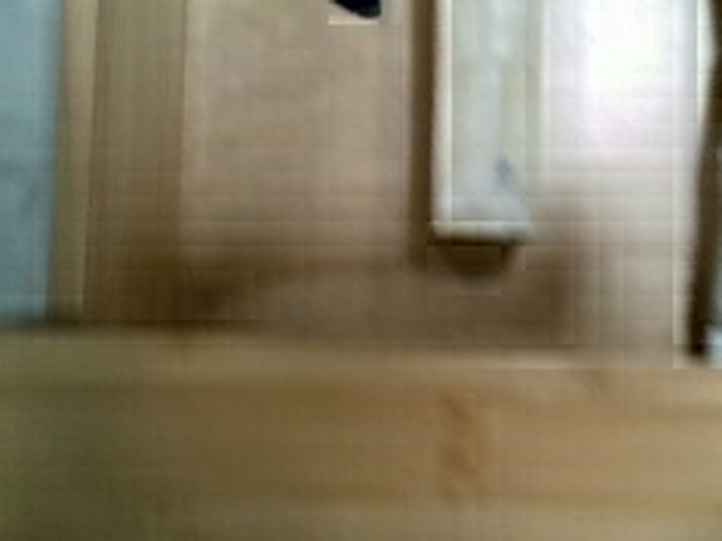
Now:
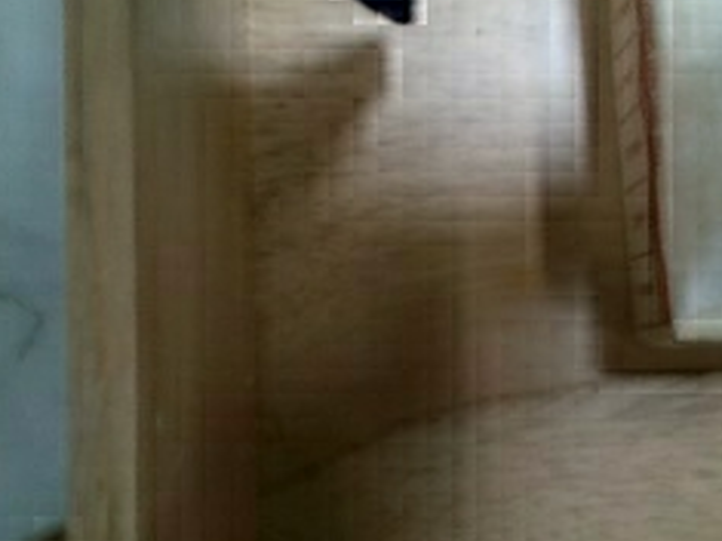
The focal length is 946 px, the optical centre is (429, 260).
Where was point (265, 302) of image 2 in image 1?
[186, 187]
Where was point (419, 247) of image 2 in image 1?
[292, 159]
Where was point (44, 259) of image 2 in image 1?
[41, 146]
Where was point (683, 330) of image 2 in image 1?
[441, 228]
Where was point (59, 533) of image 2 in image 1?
[40, 309]
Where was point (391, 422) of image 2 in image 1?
[263, 273]
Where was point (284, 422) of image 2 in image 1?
[192, 266]
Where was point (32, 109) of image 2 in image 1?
[39, 39]
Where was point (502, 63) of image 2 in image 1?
[359, 40]
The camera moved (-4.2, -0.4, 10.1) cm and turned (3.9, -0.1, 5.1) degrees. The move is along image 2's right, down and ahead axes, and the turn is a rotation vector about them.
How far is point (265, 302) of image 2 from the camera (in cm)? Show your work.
Same point in image 1: (186, 187)
Lens distortion: small
With the camera's turn undone = (186, 187) rotated by (-3.9, 0.1, -5.1) degrees = (186, 273)
Disparity in x = 186 - 265 = -79 px
Pixels from centre = 186 - 429 = -243 px
Depth = (focal length × move right - pixels from centre × move ahead) / disparity = (946 × (-4.2) - (-243) × 10.1) / (-79) = (-3973.2 - (-2454.3)) / (-79) = -1518.9 / (-79) = 19.2 cm
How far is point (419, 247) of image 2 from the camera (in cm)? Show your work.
Same point in image 1: (292, 159)
Lens distortion: small
With the camera's turn undone = (292, 159) rotated by (-3.9, 0.1, -5.1) degrees = (289, 236)
Disparity in x = 289 - 419 = -130 px
Pixels from centre = 289 - 429 = -140 px
Depth = (focal length × move right - pixels from centre × move ahead) / disparity = (946 × (-4.2) - (-140) × 10.1) / (-130) = (-3973.2 - (-1414)) / (-130) = -2559.2 / (-130) = 19.7 cm
